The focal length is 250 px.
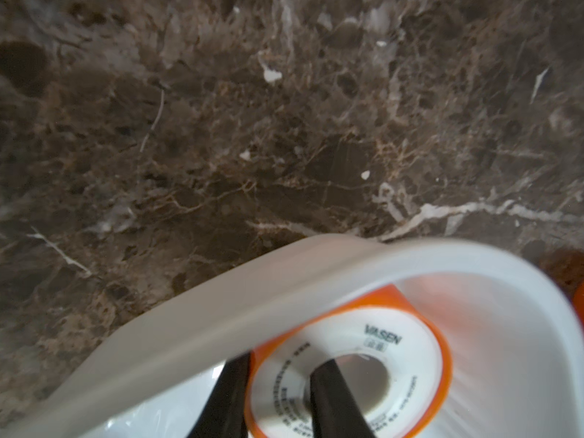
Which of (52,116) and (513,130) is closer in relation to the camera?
(52,116)

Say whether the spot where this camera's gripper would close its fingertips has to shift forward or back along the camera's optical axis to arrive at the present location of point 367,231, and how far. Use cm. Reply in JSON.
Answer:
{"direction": "forward", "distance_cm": 2.4}

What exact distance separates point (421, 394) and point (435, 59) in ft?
0.429

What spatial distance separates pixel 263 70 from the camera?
97 mm

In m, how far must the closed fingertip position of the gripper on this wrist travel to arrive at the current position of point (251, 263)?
0.036

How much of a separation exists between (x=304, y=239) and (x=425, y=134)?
0.242 feet

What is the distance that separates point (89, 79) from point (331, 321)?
0.113 m

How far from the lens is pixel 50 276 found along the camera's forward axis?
89 millimetres

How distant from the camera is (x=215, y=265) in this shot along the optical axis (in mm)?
104

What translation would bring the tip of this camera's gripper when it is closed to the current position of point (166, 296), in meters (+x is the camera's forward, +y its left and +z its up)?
(0.006, 0.048, 0.020)

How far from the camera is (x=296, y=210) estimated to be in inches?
4.30

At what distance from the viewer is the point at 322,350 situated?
7.9 centimetres

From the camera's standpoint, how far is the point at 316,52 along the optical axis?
101 mm

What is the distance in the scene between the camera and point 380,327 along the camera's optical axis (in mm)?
79

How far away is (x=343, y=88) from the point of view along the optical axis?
0.106 metres

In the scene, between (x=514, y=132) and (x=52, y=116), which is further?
(x=514, y=132)

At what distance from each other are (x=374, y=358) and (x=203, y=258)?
74 millimetres

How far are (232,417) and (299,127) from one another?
0.096 meters

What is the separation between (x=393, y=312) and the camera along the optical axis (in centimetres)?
7.8

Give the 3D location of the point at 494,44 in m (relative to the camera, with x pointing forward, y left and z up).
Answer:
(0.121, -0.095, 0.077)

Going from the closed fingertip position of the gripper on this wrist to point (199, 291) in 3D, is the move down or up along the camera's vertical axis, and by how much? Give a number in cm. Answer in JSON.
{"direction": "up", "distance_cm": 2.2}

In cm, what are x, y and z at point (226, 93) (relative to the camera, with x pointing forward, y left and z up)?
(9.5, 2.6, 4.6)

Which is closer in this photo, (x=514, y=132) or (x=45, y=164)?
(x=45, y=164)

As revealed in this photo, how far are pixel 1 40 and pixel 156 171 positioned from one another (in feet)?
0.197

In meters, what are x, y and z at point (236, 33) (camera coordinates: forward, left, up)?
(0.093, 0.021, 0.067)
